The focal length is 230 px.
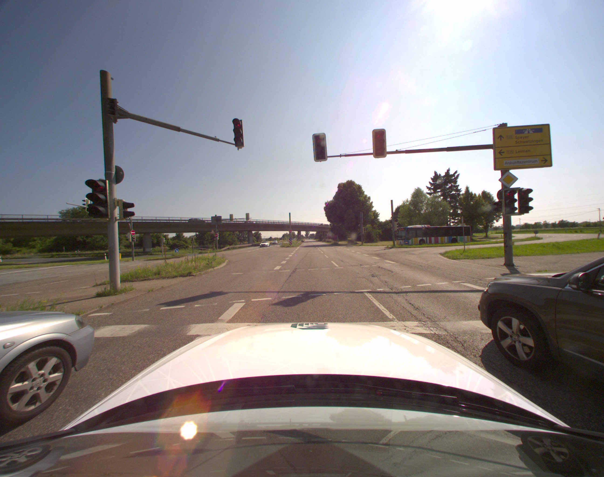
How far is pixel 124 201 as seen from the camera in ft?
23.1

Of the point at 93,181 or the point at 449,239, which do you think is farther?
the point at 449,239

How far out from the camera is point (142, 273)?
968 centimetres

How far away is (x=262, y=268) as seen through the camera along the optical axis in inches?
477

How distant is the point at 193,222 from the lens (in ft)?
174

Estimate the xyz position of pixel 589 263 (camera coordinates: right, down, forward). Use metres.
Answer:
(2.55, 0.23, 2.03)

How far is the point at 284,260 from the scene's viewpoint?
16031 mm

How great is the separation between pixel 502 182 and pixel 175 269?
1603 cm

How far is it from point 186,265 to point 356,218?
44198 mm

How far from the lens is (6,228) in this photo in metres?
35.0

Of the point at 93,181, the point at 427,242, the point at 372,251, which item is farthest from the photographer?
the point at 427,242

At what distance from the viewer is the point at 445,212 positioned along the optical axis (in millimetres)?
45322

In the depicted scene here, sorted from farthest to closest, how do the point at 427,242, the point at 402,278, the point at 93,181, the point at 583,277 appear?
the point at 427,242 > the point at 402,278 > the point at 93,181 > the point at 583,277

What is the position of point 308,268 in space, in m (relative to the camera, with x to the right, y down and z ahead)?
(0.11, 1.58, 11.55)

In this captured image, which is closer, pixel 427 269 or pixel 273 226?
pixel 427 269

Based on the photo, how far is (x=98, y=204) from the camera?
659cm

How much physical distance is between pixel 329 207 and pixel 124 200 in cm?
4672

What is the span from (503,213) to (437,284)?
6.78 m

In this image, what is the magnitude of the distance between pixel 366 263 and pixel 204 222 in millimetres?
50867

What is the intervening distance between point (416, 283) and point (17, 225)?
178ft

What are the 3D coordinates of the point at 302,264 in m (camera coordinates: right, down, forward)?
(-0.20, 1.60, 13.46)

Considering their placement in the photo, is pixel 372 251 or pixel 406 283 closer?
pixel 406 283

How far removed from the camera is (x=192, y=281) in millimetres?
8602
